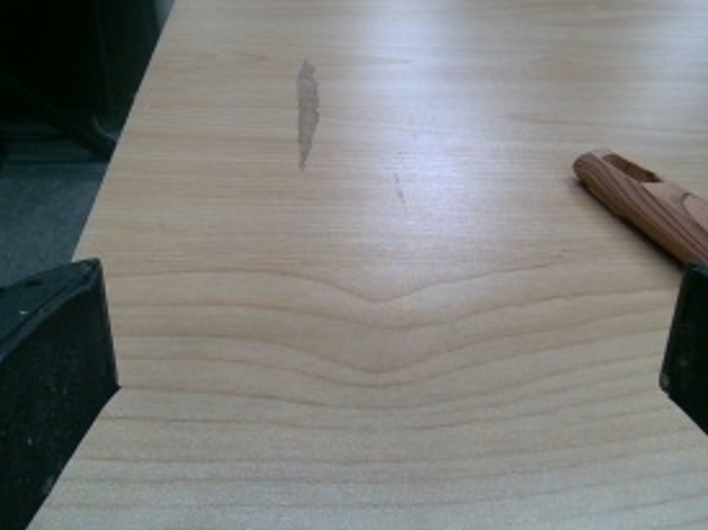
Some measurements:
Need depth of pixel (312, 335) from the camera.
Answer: 15.2 centimetres
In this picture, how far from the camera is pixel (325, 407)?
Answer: 13.6 centimetres
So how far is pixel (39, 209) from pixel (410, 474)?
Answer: 124.7 centimetres
